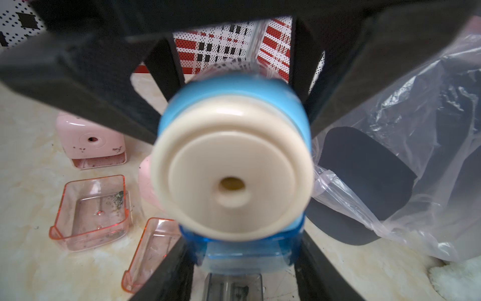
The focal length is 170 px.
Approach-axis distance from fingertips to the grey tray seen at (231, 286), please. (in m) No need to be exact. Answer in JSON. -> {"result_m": 0.04}
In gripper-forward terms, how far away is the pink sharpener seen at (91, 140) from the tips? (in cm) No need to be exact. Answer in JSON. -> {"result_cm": 11}
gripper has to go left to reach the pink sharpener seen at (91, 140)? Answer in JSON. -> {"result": true}
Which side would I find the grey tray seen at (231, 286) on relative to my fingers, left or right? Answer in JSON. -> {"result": "left"}
